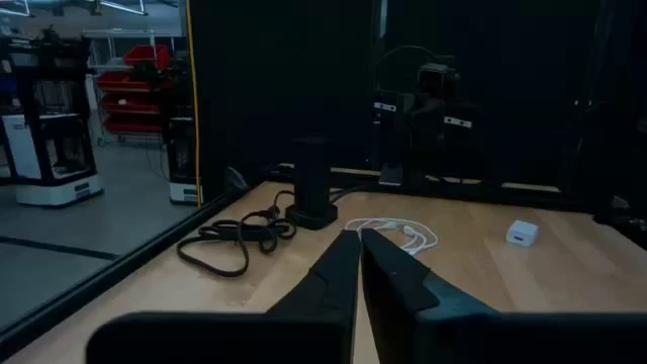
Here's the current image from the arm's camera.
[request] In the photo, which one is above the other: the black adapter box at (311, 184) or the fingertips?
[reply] The black adapter box at (311, 184) appears above the fingertips in the photo.
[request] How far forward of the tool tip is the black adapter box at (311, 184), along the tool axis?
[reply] Estimated 43 cm.
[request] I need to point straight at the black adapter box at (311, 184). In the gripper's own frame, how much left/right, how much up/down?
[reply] Move 4 cm left and 13 cm down.
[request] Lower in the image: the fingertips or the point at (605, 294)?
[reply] The point at (605, 294) is lower in the image.
